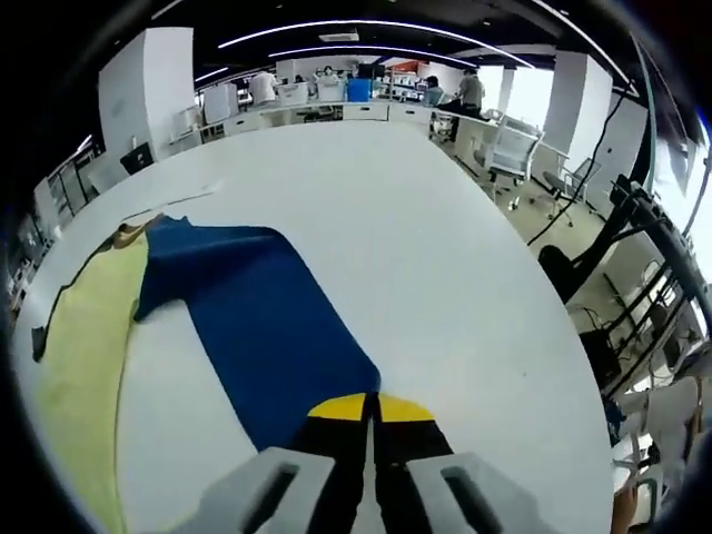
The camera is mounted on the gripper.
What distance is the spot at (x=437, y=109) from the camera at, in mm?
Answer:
Roughly 1659 millimeters.
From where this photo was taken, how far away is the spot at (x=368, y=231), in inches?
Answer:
It's roughly 10 inches from the lens.
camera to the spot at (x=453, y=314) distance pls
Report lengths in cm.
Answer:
Looks like 17 centimeters.
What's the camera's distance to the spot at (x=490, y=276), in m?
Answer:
Close to 0.20 meters.
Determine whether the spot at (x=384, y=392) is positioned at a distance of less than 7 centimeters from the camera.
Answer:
No.
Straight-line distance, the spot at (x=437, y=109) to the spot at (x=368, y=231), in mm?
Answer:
I get 2228 millimeters.
